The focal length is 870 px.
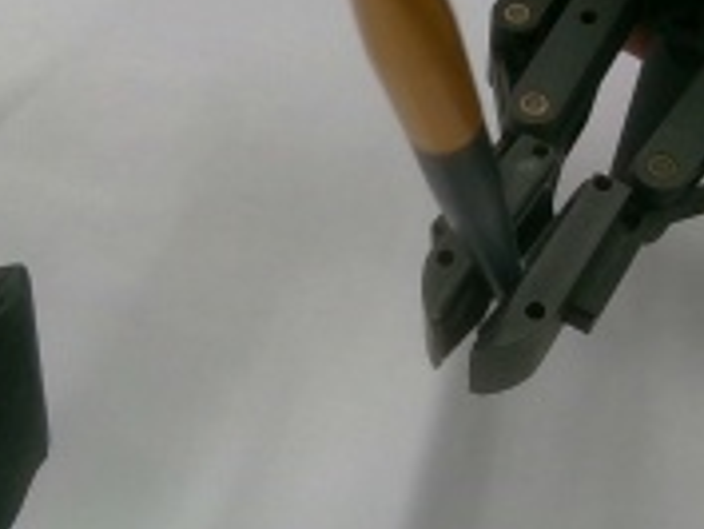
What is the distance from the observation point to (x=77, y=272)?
24.6 cm

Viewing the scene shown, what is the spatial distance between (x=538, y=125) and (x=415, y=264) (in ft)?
0.442

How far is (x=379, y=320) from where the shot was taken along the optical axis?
10.45 inches

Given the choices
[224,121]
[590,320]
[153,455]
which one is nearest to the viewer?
[590,320]

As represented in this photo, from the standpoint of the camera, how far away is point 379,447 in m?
0.234

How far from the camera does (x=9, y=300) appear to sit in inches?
3.26

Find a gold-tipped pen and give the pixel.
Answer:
(399, 9)

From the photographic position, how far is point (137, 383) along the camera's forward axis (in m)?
0.227

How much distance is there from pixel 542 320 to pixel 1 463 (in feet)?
0.285

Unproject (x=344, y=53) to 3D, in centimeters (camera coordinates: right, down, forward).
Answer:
(-0.4, -8.8, 36.1)

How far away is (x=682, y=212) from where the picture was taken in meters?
0.157

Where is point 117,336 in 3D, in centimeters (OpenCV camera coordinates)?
(-6.4, 1.9, 23.6)

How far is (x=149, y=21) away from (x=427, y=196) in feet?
0.433

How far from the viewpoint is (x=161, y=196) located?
0.276 m

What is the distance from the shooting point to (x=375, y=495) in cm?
22.4

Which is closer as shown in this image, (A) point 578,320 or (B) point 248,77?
(A) point 578,320

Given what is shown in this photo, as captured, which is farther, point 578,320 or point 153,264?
point 153,264
